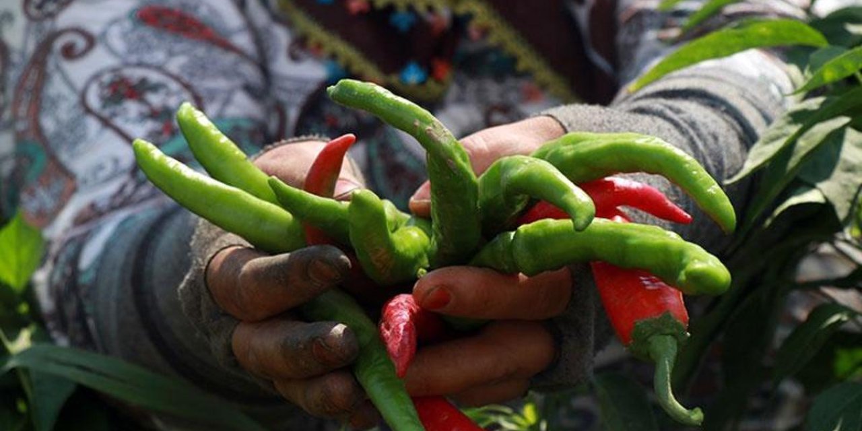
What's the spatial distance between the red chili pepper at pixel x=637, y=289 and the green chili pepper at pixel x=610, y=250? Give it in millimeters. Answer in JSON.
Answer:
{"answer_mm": 21}
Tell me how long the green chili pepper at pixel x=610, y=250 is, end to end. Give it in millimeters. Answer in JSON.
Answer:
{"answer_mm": 111}
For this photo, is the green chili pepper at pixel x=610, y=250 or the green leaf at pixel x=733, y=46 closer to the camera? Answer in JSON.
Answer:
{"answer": "green chili pepper"}
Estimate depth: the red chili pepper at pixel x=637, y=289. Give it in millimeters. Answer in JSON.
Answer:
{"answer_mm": 859}
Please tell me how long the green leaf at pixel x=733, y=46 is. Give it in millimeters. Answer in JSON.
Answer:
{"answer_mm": 112}
